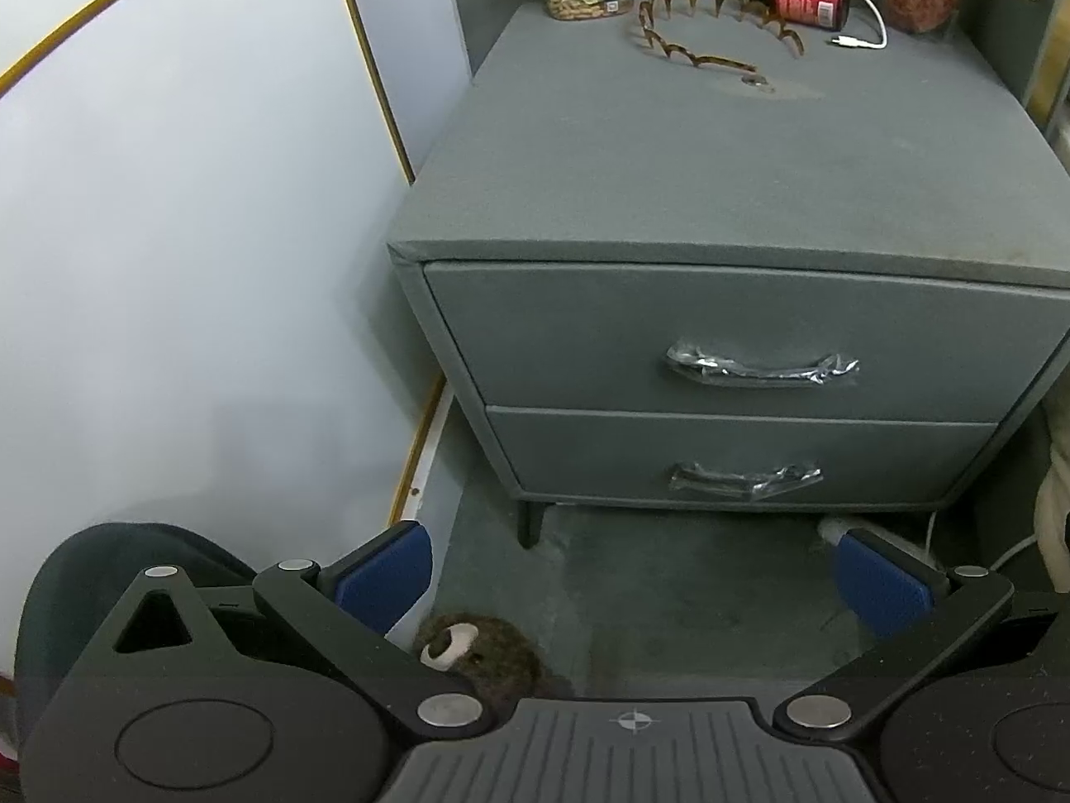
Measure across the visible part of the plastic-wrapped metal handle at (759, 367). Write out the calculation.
True size ≈ 13.0 cm
Edge pixels: (666, 361), (854, 374)
Size in the image = √((854 - 666)² + (374 - 361)²) = 188 px
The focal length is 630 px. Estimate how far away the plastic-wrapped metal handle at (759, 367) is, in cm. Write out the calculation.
Depth = focal length × true size / size in the image = 630 × 13.0 / 188 = 43.6 cm
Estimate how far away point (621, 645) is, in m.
0.68
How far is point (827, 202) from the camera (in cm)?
35.9
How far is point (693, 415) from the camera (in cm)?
48.9
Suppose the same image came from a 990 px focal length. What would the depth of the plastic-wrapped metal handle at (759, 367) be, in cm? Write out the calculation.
Depth = focal length × true size / size in the image = 990 × 13.0 / 188 = 68.5 cm
